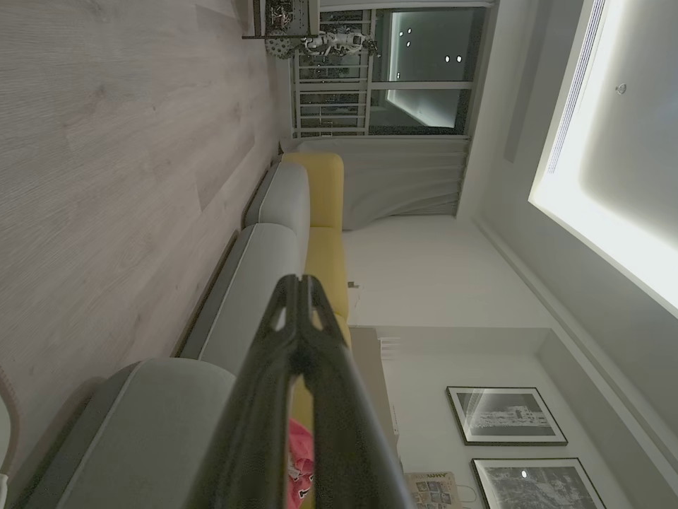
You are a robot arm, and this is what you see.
Work out which of the spot at pixel (190, 52) and the spot at pixel (599, 49) is closer to the camera.
The spot at pixel (190, 52) is in front.

how far is the spot at pixel (633, 69) from the spot at pixel (615, 435) in real life
I need it in cm.
It comes to 262 cm.

How far away does the spot at pixel (79, 252) sit from the point where this was shot, in cm?
66 cm from the camera.

Find the distance between the spot at pixel (633, 69) and the camera. I need it in cm.
Depth: 266 cm.

Determine the distance from the spot at pixel (662, 104) to the spot at pixel (599, 49). I need it in cm.
81 cm or so.

please estimate depth for the spot at pixel (615, 435)
I need it in cm.
Maybe 224 cm.

the spot at pixel (662, 104) further than 200 cm from cam
Answer yes or no.
Yes

